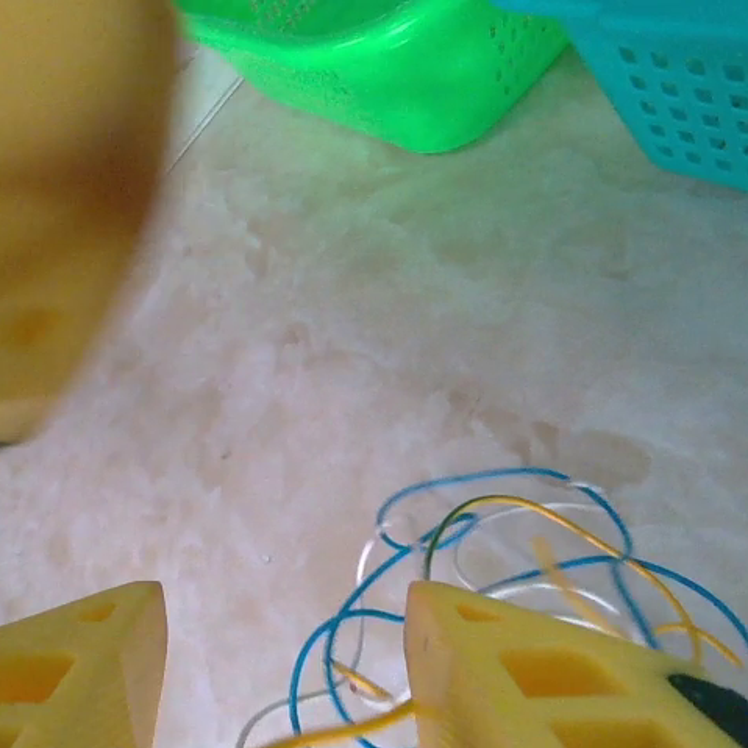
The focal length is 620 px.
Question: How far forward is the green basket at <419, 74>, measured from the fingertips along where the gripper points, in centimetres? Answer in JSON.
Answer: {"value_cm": 21}

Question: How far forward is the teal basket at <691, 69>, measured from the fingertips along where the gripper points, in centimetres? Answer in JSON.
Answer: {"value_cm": 13}

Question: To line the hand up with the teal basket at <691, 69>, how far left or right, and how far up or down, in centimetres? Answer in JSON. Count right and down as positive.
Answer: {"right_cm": 12, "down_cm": -8}

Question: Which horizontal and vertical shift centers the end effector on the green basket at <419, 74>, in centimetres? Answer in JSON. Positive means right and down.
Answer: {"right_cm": 6, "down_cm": -8}

